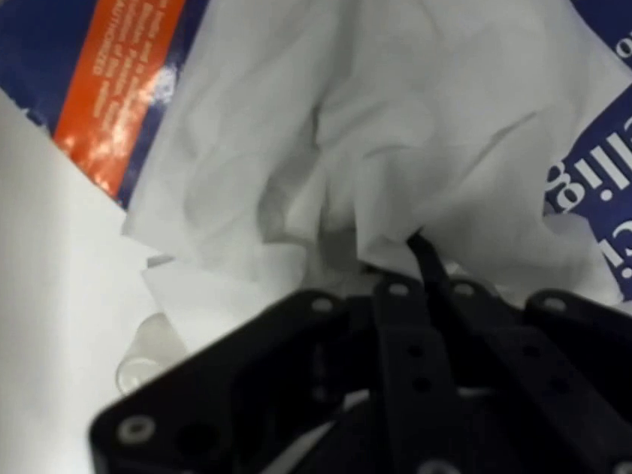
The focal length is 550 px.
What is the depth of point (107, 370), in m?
0.24
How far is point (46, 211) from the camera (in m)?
0.22
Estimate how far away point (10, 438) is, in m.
0.25
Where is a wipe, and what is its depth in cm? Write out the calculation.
Location: (400, 74)
Endpoints: (156, 140), (573, 140)
Apparent size = 573 - 156 = 417 px
Physical size: about 11.7 cm
Depth = focal length * physical size / apparent size = 550 * 11.7 / 417 = 15.4 cm
